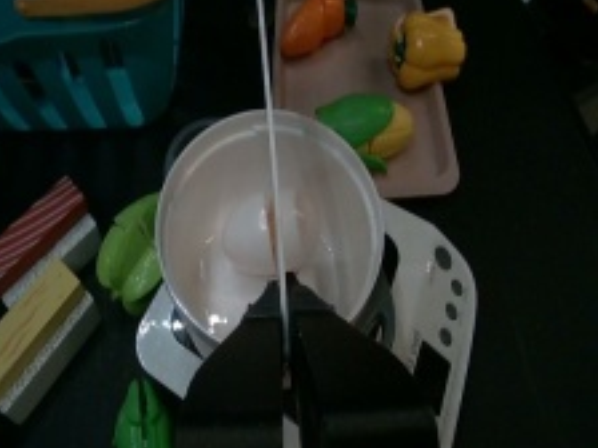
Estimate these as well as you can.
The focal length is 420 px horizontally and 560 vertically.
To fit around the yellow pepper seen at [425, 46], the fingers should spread 5.7 cm.
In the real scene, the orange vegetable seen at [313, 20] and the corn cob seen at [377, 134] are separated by 11.2 cm, point to point.
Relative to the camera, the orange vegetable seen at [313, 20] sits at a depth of 37.3 cm.
